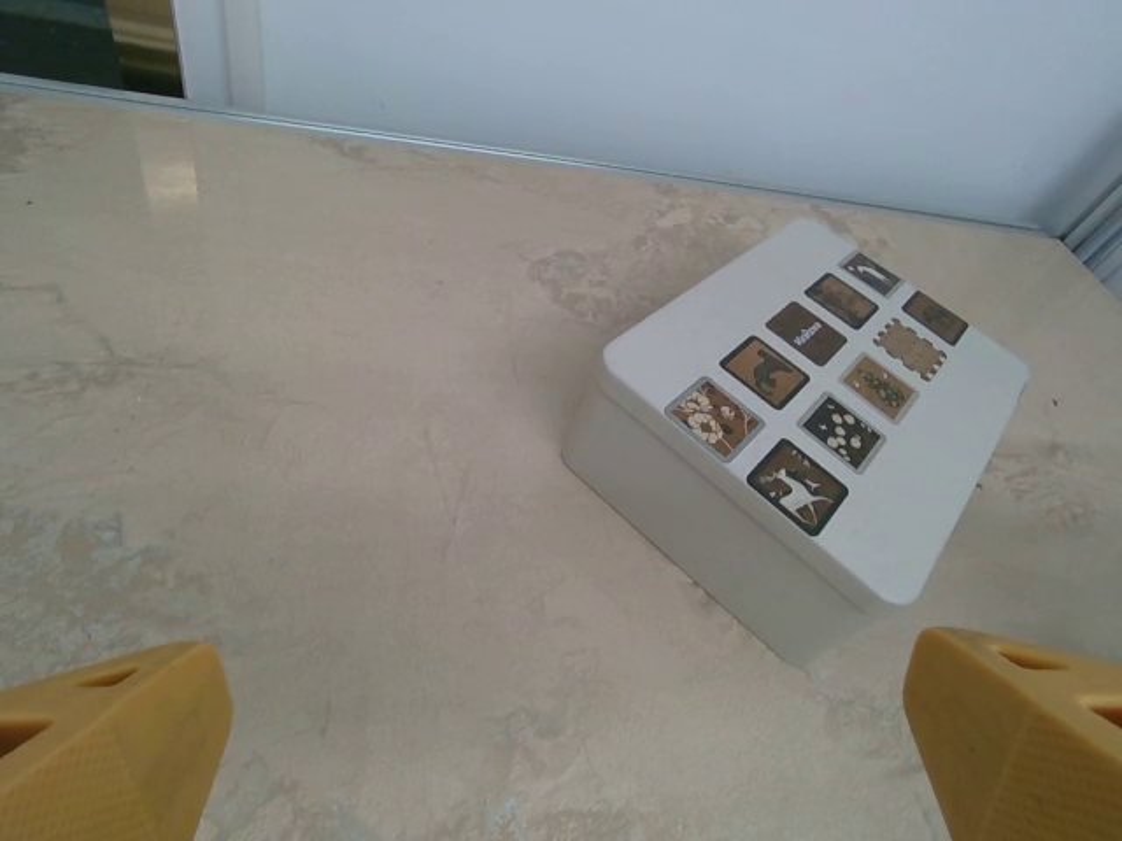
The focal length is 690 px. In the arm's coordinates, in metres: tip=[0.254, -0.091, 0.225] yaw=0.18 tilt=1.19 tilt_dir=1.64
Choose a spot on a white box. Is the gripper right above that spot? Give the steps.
White box: pixel (789, 526)
Spot straight below the gripper: below the image
Gap right in the image ≈ 0.140 m
Gap up in the image ≈ 0.124 m
Image right, in the arm's axes = (cos(yaw), sin(yaw)) = (cos(0.18), sin(0.18)) = (0.984, 0.179)
Image up, in the arm's axes = (-sin(yaw), cos(yaw)) = (-0.179, 0.984)
Move = gap right · image right + gap up · image up = 0.140 · (0.984, 0.179) + 0.124 · (-0.179, 0.984) = (0.116, 0.147) m
Target = tip + move = (0.254, -0.091) + (0.116, 0.147) = (0.370, 0.056) m
Length of the move = √(0.116² + 0.147²) = 0.187 m
Lined up (within 0.02 m)? 0.187 ≥ 0.02, so no
